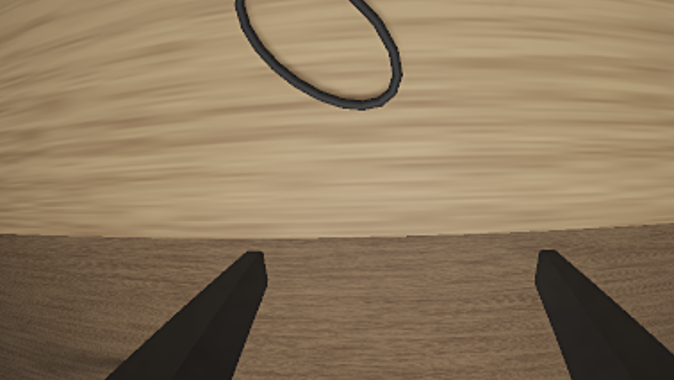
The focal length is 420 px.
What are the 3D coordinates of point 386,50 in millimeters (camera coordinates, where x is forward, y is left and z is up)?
(196, -23, 68)

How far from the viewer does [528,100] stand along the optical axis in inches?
7.66

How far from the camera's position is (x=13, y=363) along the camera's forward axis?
73.71 inches

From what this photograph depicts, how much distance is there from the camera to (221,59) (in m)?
0.21

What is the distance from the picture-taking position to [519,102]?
0.642ft

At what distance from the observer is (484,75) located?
19.3cm

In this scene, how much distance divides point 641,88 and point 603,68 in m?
0.03

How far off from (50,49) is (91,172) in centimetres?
8.6

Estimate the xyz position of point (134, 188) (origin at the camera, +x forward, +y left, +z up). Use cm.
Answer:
(24.8, 13.1, 0.1)

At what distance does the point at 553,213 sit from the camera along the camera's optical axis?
8.57 inches

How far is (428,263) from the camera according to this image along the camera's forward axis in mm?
1184

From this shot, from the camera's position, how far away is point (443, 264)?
118.1cm

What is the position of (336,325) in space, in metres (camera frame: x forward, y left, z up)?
(1.328, 0.010, -0.445)

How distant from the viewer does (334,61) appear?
201 mm
